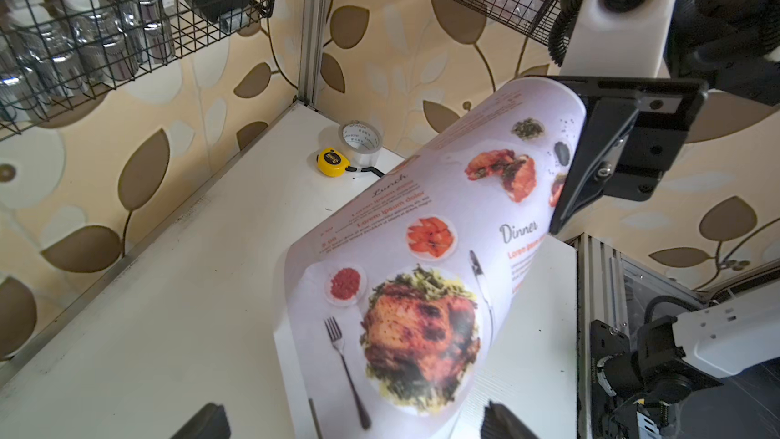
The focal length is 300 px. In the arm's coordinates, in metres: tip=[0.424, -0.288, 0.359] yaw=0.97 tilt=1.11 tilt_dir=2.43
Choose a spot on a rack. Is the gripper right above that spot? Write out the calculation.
Rack: pixel (31, 47)
Going straight down, the gripper lands at: (356, 420)
Gap right in the image ≈ -0.155 m
Gap up in the image ≈ 0.138 m
Image right, in the arm's axes = (cos(yaw), sin(yaw)) = (cos(0.97), sin(0.97)) = (0.565, 0.825)
Image up, in the arm's axes = (-sin(yaw), cos(yaw)) = (-0.825, 0.565)
Move = gap right × image right + gap up × image up = -0.155 × (0.565, 0.825) + 0.138 × (-0.825, 0.565) = (-0.201, -0.050) m
Goal = tip + move = (0.424, -0.288) + (-0.201, -0.050) = (0.223, -0.338) m
Length of the move = √((-0.201)² + (-0.050)²) = 0.207 m
Lined up (within 0.02 m)? 0.207 ≥ 0.02, so no
